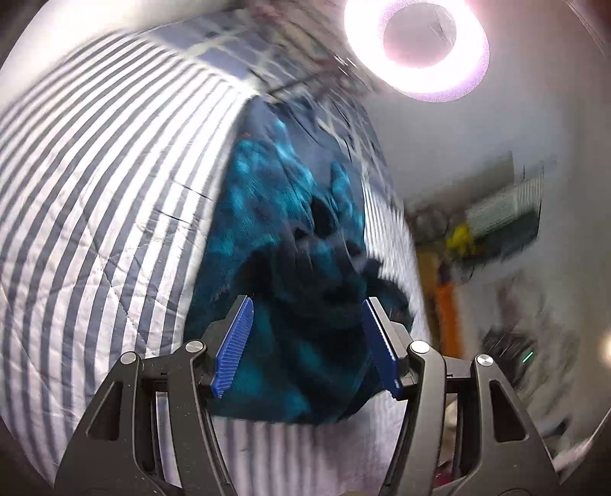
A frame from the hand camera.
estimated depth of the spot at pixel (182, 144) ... 9.8 in.
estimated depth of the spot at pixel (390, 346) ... 3.0 in.
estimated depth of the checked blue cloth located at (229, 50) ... 17.3 in.
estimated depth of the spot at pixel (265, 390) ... 7.6 in.
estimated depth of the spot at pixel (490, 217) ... 69.6 in.
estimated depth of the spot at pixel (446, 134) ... 61.0 in.
